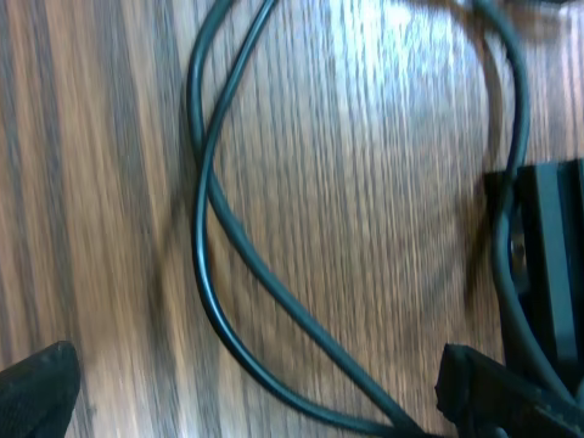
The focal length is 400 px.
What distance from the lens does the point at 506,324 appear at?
0.119 metres

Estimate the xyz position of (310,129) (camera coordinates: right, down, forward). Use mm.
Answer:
(5, -26, 113)

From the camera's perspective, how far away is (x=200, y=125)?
0.350 ft

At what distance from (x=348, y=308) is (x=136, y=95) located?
0.085 metres

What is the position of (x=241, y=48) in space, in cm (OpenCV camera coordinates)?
(-1.4, -4.8, 10.9)

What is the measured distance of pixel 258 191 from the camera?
11.1cm

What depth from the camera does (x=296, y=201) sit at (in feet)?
0.370

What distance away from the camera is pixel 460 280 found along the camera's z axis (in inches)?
4.77

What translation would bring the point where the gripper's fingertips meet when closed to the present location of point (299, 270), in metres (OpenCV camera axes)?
(0.009, -0.020, 0.019)

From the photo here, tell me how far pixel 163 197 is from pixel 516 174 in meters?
0.100

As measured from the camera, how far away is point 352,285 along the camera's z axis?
0.116 metres

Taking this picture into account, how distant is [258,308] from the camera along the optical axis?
0.366 ft

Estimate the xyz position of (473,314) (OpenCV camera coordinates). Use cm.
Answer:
(5.5, 2.9, 12.2)

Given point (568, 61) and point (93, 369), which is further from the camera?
point (568, 61)

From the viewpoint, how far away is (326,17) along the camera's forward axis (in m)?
0.114

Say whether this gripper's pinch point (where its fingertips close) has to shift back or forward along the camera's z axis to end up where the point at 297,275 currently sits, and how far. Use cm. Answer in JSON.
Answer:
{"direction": "forward", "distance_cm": 1.9}

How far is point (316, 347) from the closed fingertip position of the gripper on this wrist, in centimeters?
2.4

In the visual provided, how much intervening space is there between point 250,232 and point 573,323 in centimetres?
8.9

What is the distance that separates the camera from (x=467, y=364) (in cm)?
8.9

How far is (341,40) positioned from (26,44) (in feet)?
0.286

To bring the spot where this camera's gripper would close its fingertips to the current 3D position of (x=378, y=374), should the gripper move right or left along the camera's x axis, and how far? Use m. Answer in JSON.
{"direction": "right", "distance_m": 0.032}

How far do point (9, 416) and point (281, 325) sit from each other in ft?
0.218

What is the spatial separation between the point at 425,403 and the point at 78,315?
4.06 inches

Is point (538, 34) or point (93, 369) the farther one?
point (538, 34)
